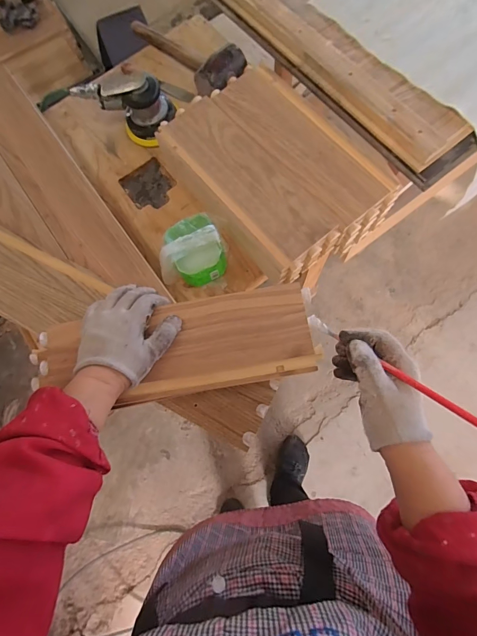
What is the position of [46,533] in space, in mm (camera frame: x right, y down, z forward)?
(-146, 165, 261)

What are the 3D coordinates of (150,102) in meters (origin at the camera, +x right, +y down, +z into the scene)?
(-0.164, -0.404, 0.639)

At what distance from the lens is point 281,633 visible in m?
0.235

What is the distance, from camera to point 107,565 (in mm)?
1236

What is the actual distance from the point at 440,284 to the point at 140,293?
1417mm

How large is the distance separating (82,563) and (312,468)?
90.1 cm

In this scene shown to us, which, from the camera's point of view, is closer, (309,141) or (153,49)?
(309,141)

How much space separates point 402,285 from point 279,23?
109.3 centimetres

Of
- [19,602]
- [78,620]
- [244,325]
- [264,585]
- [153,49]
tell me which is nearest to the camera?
[19,602]

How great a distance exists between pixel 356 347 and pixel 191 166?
409 mm

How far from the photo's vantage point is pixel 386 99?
617mm

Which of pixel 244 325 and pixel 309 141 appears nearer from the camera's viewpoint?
pixel 244 325

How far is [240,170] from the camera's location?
562mm

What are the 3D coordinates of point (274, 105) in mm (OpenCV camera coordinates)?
(62, -365, 588)

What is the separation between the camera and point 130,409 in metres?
1.353

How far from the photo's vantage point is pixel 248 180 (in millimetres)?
555

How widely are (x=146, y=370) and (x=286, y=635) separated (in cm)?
27.1

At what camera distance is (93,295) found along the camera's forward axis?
1.579ft

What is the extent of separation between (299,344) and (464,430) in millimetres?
1210

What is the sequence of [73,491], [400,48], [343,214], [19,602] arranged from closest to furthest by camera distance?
1. [19,602]
2. [73,491]
3. [343,214]
4. [400,48]

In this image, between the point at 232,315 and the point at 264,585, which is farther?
the point at 232,315

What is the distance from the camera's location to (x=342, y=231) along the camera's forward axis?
0.535m

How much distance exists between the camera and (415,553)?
0.953 ft
